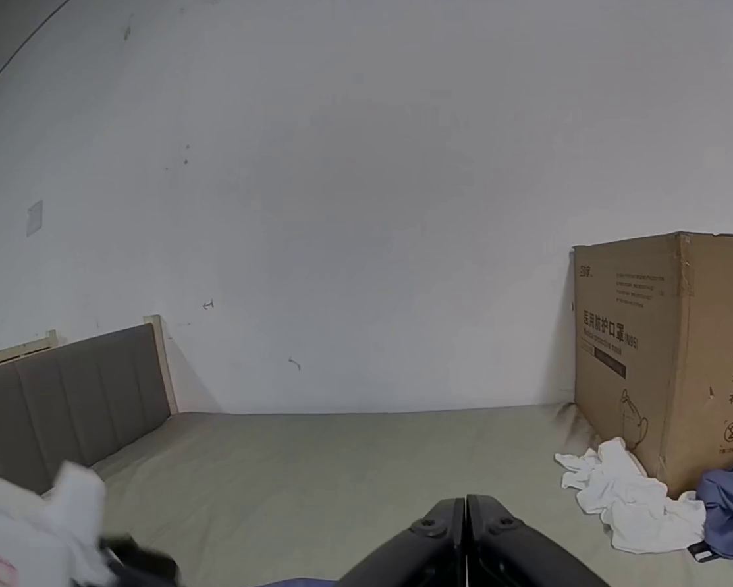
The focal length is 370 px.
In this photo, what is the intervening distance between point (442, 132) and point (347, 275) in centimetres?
53.3

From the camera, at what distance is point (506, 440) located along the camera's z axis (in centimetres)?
83.0

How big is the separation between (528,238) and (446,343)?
0.410 metres

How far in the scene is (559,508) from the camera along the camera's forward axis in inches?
20.66

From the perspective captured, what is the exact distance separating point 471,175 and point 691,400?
0.867 meters

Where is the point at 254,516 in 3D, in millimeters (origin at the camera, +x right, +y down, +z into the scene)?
(-247, 421, 644)

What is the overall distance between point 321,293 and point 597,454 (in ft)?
3.015

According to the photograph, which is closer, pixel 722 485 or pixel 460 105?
pixel 722 485

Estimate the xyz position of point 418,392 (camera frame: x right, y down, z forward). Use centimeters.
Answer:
(15.9, 31.3, 115.5)

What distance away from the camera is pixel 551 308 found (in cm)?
103.7

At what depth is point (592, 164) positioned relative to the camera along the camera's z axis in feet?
3.199

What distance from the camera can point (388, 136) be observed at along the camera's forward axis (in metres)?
1.132

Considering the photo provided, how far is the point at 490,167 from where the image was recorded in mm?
1058

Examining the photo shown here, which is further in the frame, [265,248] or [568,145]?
[265,248]

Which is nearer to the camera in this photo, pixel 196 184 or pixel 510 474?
pixel 510 474

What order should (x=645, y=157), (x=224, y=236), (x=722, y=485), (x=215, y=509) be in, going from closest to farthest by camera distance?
(x=722, y=485)
(x=215, y=509)
(x=645, y=157)
(x=224, y=236)

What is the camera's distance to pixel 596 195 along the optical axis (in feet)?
3.211

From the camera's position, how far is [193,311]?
1.352m

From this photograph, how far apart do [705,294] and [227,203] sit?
137.5 centimetres

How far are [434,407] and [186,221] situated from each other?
1124mm

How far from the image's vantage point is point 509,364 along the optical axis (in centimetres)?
107.9

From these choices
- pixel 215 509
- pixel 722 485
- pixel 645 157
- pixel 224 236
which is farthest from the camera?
pixel 224 236

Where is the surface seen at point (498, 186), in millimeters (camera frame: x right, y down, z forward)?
(383, -333, 1056)
